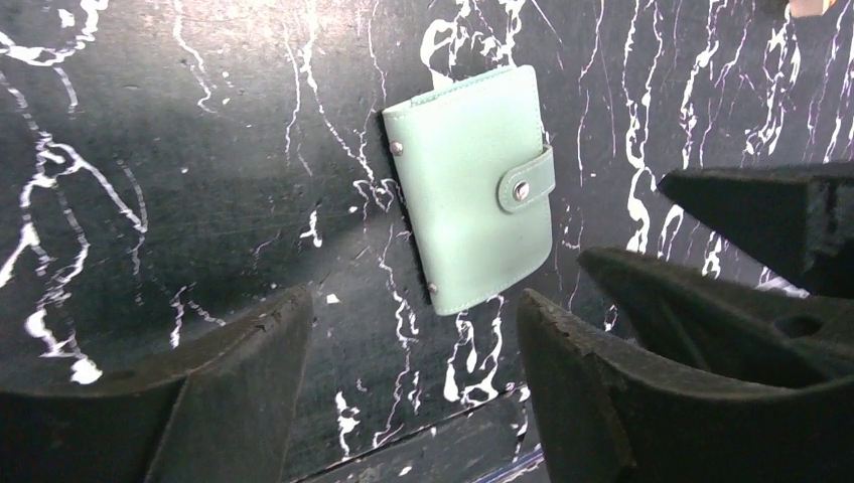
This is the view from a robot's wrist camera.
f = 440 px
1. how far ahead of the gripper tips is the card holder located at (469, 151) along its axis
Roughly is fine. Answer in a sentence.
Measured along the approach axis, the fingertips are short of the card holder by 8 cm.
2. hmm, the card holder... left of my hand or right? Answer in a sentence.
Aligning the TCP with the card holder requires a shift to the right.
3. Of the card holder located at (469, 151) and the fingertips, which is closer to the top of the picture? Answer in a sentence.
The card holder located at (469, 151) is closer to the top edge than the fingertips.
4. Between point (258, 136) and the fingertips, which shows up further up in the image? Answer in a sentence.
In the image, point (258, 136) appears further up.
